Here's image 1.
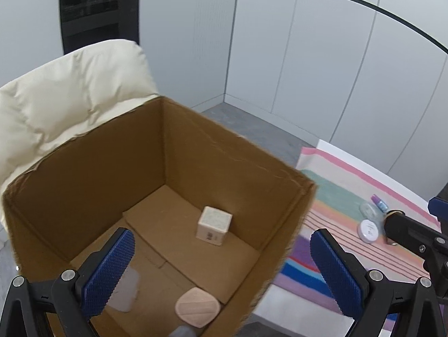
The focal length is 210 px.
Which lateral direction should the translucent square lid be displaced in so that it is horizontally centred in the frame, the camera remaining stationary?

right

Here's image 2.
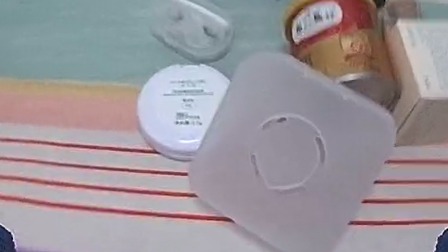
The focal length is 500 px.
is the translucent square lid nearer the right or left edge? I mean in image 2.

right

